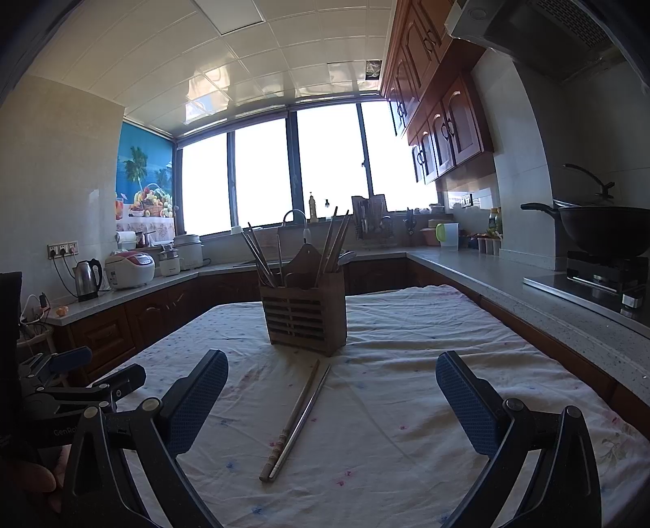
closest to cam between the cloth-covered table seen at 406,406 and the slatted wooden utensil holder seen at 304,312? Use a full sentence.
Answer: Looking at the cloth-covered table seen at 406,406 and the slatted wooden utensil holder seen at 304,312, what sits nearer the lens is the cloth-covered table.
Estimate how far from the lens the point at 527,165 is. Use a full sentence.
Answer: From where the picture was taken, the point at 527,165 is about 59.0 centimetres away.
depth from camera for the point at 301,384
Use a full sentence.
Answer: From the lens, the point at 301,384 is about 32.3 centimetres away.
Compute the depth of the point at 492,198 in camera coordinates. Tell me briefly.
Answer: The camera depth at the point at 492,198 is 119.6 centimetres.
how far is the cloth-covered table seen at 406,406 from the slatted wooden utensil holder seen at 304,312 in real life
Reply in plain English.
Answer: Straight-line distance, the slatted wooden utensil holder seen at 304,312 to the cloth-covered table seen at 406,406: 22.8 centimetres.
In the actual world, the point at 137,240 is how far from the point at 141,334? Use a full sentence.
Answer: Measured in 3D, the distance from the point at 137,240 to the point at 141,334 is 100.0 centimetres.
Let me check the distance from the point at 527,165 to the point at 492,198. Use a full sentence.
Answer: Measured in 3D, the distance from the point at 527,165 to the point at 492,198 is 67.5 centimetres.
